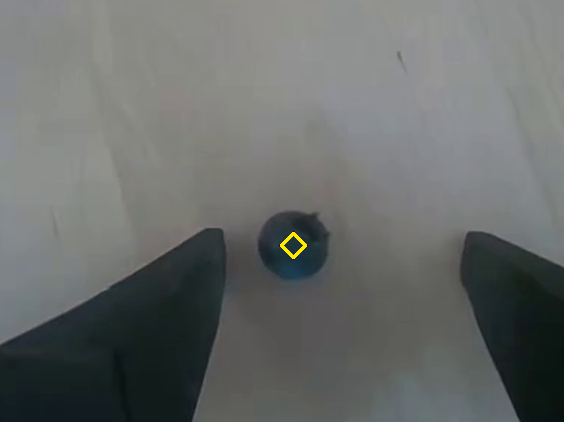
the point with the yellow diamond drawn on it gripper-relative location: 0.012 m to the left, 0.008 m up, 0.006 m back
